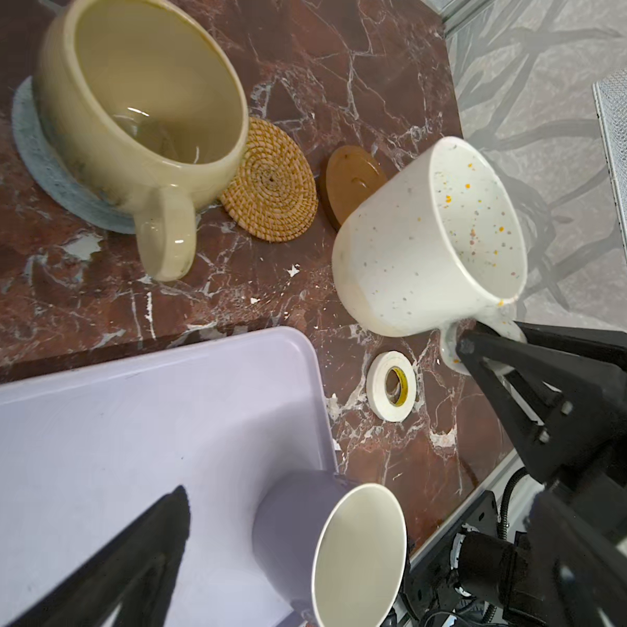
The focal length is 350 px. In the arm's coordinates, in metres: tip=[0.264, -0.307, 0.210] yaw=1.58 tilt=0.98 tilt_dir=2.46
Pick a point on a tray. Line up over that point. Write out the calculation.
Tray: pixel (5, 477)
Where the gripper would land: (148, 448)
Error right in the image ≈ -0.066 m
Error up in the image ≈ -0.008 m
Image right, in the arm's axes = (cos(yaw), sin(yaw)) = (cos(1.58), sin(1.58)) = (-0.009, 1.000)
Image up, in the arm's axes = (-sin(yaw), cos(yaw)) = (-1.000, -0.009)
Move = error right × image right + error up × image up = -0.066 × (-0.009, 1.000) + (-0.008) × (-1.000, -0.009) = (0.009, -0.066) m
Goal = tip + move = (0.264, -0.307) + (0.009, -0.066) = (0.273, -0.373) m
Distance to move = √(0.009² + (-0.066)²) = 0.067 m
Lined up to begin with (within 0.02 m)? 0.067 ≥ 0.02, so no
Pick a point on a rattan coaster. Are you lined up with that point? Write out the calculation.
Rattan coaster: pixel (270, 197)
Where the gripper would land: (148, 448)
Error right in the image ≈ 0.075 m
Error up in the image ≈ 0.195 m
Image right, in the arm's axes = (cos(yaw), sin(yaw)) = (cos(1.58), sin(1.58)) = (-0.009, 1.000)
Image up, in the arm's axes = (-sin(yaw), cos(yaw)) = (-1.000, -0.009)
Move = error right × image right + error up × image up = 0.075 × (-0.009, 1.000) + 0.195 × (-1.000, -0.009) = (-0.196, 0.073) m
Goal = tip + move = (0.264, -0.307) + (-0.196, 0.073) = (0.068, -0.234) m
Distance to move = √((-0.196)² + 0.073²) = 0.209 m
Lined up (within 0.02 m)? 0.209 ≥ 0.02, so no
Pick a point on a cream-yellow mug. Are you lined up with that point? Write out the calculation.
Cream-yellow mug: pixel (141, 105)
Where the gripper would land: (148, 448)
Error right in the image ≈ -0.034 m
Error up in the image ≈ 0.207 m
Image right, in the arm's axes = (cos(yaw), sin(yaw)) = (cos(1.58), sin(1.58)) = (-0.009, 1.000)
Image up, in the arm's axes = (-sin(yaw), cos(yaw)) = (-1.000, -0.009)
Move = error right × image right + error up × image up = -0.034 × (-0.009, 1.000) + 0.207 × (-1.000, -0.009) = (-0.207, -0.036) m
Goal = tip + move = (0.264, -0.307) + (-0.207, -0.036) = (0.057, -0.343) m
Distance to move = √((-0.207)² + (-0.036)²) = 0.210 m
Lined up (within 0.02 m)? 0.210 ≥ 0.02, so no
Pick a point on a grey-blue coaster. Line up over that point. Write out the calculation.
Grey-blue coaster: pixel (43, 175)
Where the gripper would land: (148, 448)
Error right in the image ≈ -0.075 m
Error up in the image ≈ 0.152 m
Image right, in the arm's axes = (cos(yaw), sin(yaw)) = (cos(1.58), sin(1.58)) = (-0.009, 1.000)
Image up, in the arm's axes = (-sin(yaw), cos(yaw)) = (-1.000, -0.009)
Move = error right × image right + error up × image up = -0.075 × (-0.009, 1.000) + 0.152 × (-1.000, -0.009) = (-0.151, -0.076) m
Goal = tip + move = (0.264, -0.307) + (-0.151, -0.076) = (0.113, -0.383) m
Distance to move = √((-0.151)² + (-0.076)²) = 0.169 m
Lined up to begin with (within 0.02 m)? 0.169 ≥ 0.02, so no
